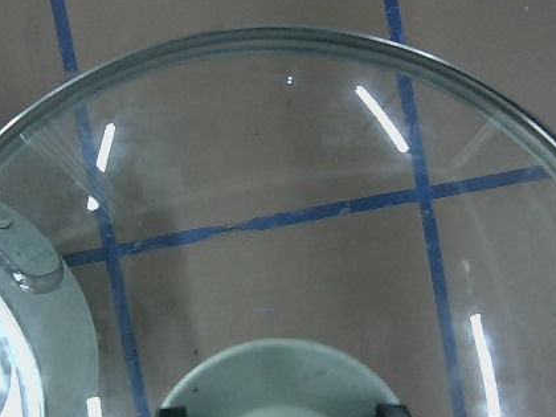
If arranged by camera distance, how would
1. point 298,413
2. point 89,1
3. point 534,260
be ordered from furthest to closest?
point 534,260 → point 89,1 → point 298,413

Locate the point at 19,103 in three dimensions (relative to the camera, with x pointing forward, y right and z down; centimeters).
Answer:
(43.5, -18.8, -7.6)

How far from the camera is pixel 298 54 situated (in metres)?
0.197

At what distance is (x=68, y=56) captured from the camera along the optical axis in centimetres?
43.5

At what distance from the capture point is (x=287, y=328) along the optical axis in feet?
1.492

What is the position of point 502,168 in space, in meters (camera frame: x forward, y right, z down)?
(0.459, 0.164, -0.029)

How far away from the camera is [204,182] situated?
17.54 inches

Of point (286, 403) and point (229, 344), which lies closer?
point (286, 403)

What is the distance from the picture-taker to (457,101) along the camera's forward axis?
204 millimetres

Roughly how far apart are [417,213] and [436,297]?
6.4cm

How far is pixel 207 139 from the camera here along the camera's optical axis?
0.444m

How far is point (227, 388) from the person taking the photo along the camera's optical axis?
15.3cm

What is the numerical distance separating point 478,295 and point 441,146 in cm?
11.4

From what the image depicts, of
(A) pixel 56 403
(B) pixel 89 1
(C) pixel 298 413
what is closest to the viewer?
(C) pixel 298 413

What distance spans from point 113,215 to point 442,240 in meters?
0.243

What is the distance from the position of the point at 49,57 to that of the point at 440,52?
0.283 meters

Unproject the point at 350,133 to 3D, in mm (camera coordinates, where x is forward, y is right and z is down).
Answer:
(449, 52, -55)

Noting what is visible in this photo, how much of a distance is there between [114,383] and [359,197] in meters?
0.227

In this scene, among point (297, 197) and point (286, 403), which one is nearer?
point (286, 403)

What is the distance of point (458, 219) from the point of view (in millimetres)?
458

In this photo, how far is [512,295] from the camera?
18.23 inches

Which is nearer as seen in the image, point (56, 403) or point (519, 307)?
point (56, 403)

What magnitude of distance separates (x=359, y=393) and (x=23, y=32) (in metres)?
0.385
